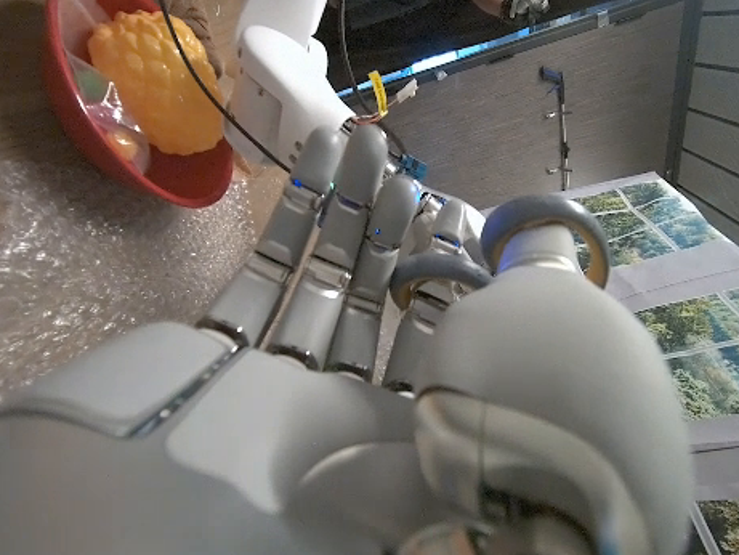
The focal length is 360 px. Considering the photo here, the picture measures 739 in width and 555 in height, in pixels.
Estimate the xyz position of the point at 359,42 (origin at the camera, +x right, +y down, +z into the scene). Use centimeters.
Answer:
(-3.6, -106.4, 179.3)

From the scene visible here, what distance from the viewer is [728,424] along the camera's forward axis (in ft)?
1.467

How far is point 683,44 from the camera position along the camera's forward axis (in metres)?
1.625

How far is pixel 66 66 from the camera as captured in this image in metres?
0.236

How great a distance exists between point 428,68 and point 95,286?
76.53 inches

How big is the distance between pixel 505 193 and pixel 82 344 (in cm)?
215.7

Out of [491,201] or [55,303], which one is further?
[491,201]

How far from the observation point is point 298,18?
32.8 cm

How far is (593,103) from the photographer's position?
5.952 ft

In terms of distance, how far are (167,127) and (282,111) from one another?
0.087 metres

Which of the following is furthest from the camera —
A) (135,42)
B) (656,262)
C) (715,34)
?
(715,34)

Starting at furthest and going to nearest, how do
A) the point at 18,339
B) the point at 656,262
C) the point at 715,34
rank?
the point at 715,34, the point at 656,262, the point at 18,339

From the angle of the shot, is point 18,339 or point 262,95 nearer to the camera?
point 18,339

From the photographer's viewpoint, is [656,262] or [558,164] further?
[558,164]

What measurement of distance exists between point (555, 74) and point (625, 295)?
5.062 feet

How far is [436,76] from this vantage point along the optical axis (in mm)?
1862

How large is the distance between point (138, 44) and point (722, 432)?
2.481 feet

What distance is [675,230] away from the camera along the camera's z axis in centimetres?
78.0

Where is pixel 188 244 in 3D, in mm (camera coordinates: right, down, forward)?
(-174, -29, 368)

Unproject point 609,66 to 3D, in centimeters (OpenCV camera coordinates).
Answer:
(122.7, -98.9, 173.3)

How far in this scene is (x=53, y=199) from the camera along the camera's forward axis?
0.264m

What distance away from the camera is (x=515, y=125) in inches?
75.70

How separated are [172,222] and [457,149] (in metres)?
1.917
